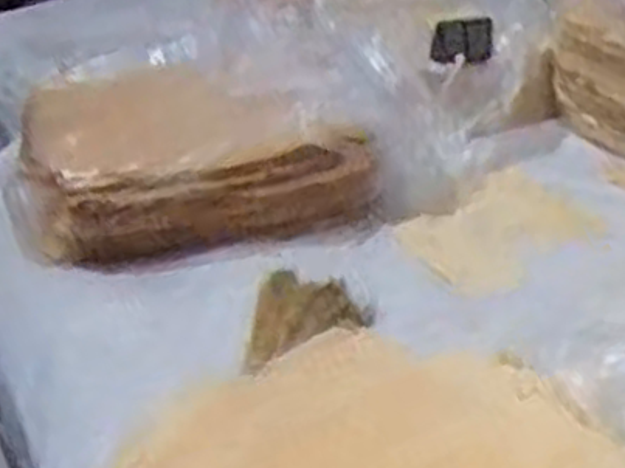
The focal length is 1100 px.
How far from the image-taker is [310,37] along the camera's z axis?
4.501 ft

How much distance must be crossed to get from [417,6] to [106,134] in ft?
2.34

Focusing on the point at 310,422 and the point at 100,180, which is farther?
the point at 100,180

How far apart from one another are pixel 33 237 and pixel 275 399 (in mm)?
449

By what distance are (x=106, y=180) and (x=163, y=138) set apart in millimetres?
84

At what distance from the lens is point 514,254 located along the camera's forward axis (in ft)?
4.20

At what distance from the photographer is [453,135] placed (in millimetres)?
1279

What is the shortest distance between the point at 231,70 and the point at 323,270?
30.4cm

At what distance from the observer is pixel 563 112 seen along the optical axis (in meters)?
1.44

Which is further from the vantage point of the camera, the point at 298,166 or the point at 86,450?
the point at 298,166

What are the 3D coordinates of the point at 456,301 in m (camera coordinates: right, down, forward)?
(0.143, 0.067, 1.093)

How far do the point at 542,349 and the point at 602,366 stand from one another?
0.193ft

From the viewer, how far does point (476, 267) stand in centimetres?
128.1

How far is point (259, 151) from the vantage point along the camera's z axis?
1.16 meters

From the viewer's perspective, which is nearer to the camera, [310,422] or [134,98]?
[310,422]

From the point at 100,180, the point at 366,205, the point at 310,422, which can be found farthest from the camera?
the point at 366,205

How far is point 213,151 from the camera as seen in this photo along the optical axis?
1.15m

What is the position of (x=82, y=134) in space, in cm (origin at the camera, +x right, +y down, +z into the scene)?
(-24.4, -10.6, 116.5)

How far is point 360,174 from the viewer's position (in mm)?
1223

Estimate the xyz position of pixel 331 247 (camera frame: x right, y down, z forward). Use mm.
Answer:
(20, 15, 1204)

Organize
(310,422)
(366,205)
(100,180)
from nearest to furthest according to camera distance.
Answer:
(310,422) < (100,180) < (366,205)

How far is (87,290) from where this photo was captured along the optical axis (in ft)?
3.77

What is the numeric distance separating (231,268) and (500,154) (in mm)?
364
